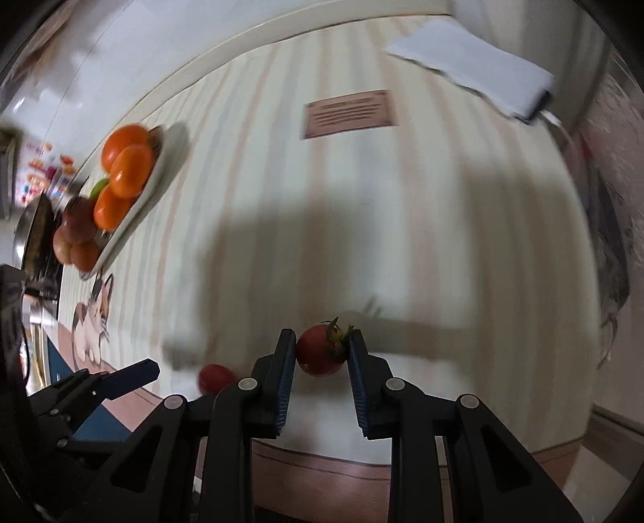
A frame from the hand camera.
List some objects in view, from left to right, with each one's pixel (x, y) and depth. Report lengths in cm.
1. white plate: [109, 240]; 24.5 cm
2. orange fruit: [130, 171]; 19.6 cm

